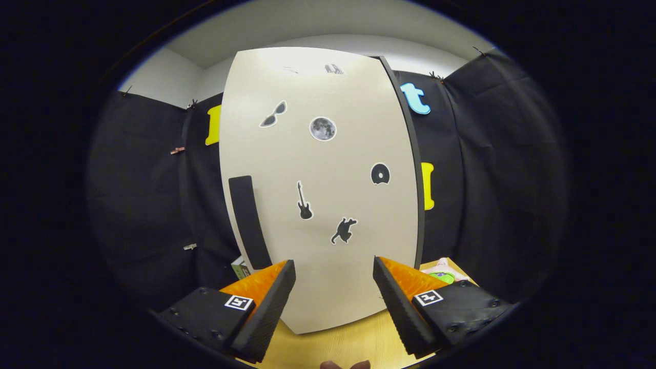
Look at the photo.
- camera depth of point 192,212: 76.2 cm.
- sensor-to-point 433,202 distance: 99.1 cm.
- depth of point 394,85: 32.6 cm.
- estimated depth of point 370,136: 31.4 cm.
